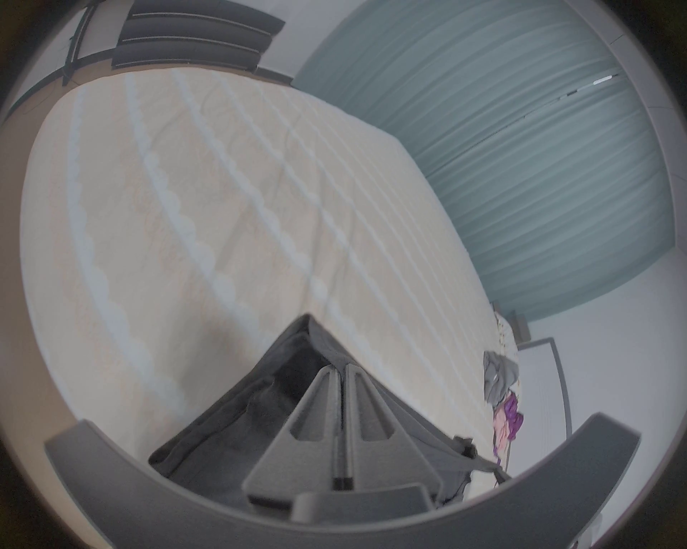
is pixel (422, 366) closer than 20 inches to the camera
Yep.
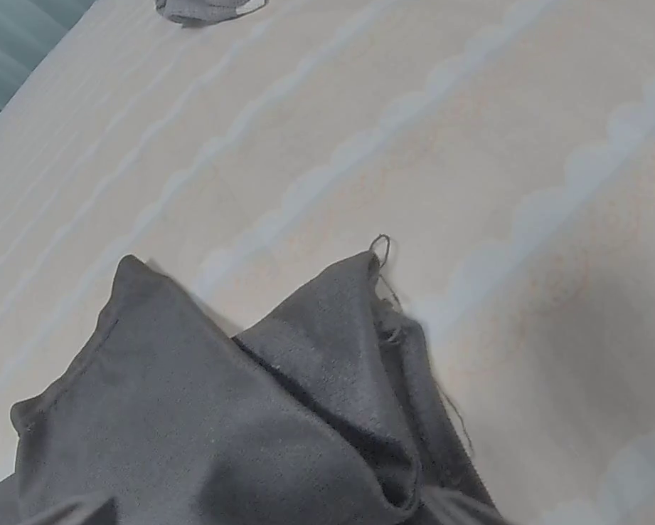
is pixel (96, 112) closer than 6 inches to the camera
Nope.
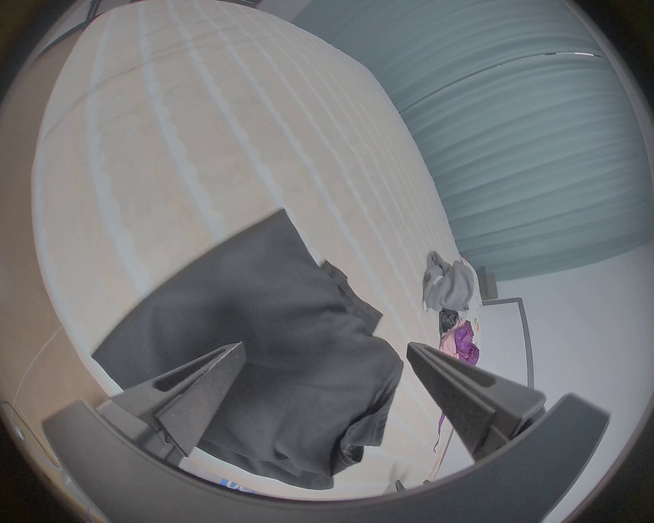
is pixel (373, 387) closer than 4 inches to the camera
Nope.
